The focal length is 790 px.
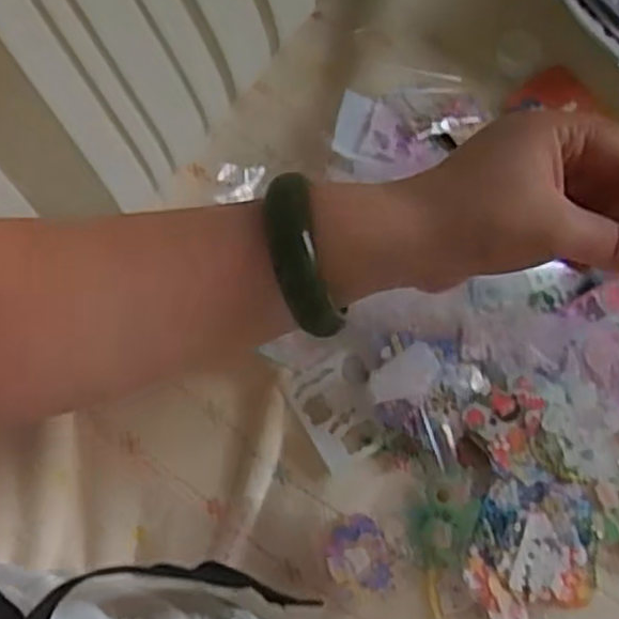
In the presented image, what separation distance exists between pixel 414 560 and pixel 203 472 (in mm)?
121

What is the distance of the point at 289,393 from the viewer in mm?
442

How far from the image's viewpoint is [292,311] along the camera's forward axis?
1.110 ft

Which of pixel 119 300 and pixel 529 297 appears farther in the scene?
pixel 529 297

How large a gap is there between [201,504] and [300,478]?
56 mm

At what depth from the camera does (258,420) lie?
0.44 m

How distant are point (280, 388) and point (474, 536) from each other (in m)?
0.13

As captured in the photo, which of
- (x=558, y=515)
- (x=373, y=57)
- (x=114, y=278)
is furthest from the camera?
(x=373, y=57)

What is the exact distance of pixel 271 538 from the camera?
1.438ft

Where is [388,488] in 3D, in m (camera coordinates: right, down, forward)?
(0.043, 0.095, 0.434)

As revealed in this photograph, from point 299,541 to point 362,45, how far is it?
305 mm

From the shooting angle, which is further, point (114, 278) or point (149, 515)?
point (149, 515)

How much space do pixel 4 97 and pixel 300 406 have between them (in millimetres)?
220

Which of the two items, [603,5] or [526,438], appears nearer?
[526,438]

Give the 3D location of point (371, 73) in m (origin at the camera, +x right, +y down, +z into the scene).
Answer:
(0.040, -0.154, 0.499)

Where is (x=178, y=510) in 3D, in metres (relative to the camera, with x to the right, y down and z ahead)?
(-0.072, 0.109, 0.441)

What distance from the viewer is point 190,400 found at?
44.6 cm

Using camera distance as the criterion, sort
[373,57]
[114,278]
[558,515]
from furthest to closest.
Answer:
1. [373,57]
2. [558,515]
3. [114,278]

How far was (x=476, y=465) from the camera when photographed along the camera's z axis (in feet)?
1.41

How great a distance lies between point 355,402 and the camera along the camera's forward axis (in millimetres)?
439

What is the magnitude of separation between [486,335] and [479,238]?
0.14 metres

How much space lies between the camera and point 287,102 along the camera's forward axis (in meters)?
0.51

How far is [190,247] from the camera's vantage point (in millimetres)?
332
